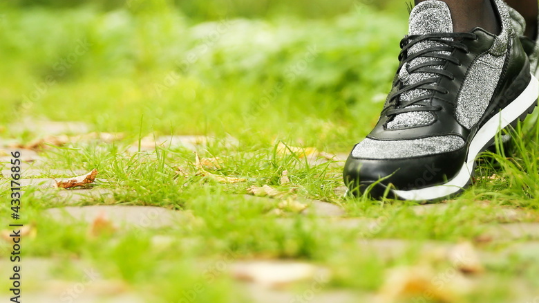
Query: Does the sneaker at (443, 107) measure less than 200 mm from side to side?
[A] Yes
[B] No
Result: [A] Yes
Query: Range to the paving stone at (121, 214)?
[A] 1069 mm
[B] 678 mm
[C] 2660 mm
[D] 1686 mm
Result: [B] 678 mm
